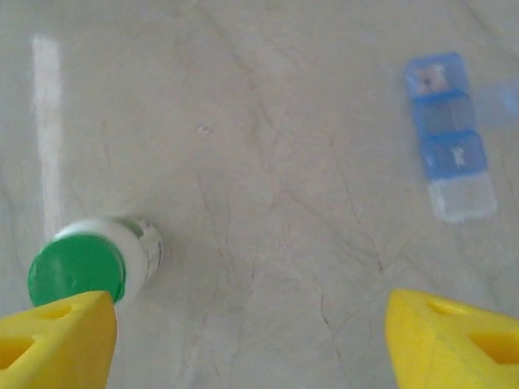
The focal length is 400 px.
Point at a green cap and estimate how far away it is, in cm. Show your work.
Location: (78, 263)
Edges: (29, 270), (124, 267)
Apparent size = √((124 - 29)² + (270 - 267)²) = 95 px
True size ≈ 4.1 cm
Distance from the camera = focal length · true size / apparent size = 400 · 4.1 / 95 = 17.3 cm
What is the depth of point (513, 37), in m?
0.308
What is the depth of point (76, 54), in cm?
29.0
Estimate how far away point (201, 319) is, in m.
0.277
